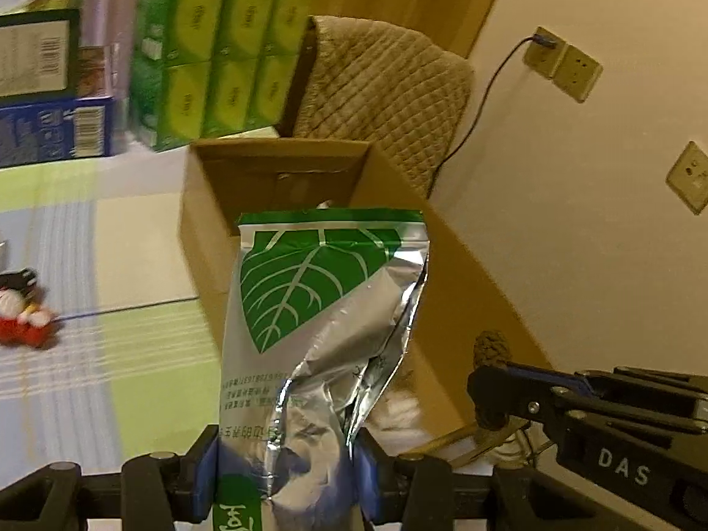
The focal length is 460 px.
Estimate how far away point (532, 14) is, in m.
0.663
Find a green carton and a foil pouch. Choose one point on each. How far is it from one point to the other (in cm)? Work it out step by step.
Green carton: pixel (180, 6), depth: about 43.2 cm
Foil pouch: pixel (326, 288), depth: about 14.8 cm
Gap across the image: about 39.8 cm
Depth gap = 43.2 - 14.8 = 28.4 cm
Straight-line distance = sqrt(gap across the image^2 + depth gap^2) = sqrt(39.8^2 + 28.4^2) = 48.9 cm
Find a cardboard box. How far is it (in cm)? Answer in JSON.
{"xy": [7, 42], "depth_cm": 36.0}
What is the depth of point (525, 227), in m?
0.835
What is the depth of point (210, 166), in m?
0.422
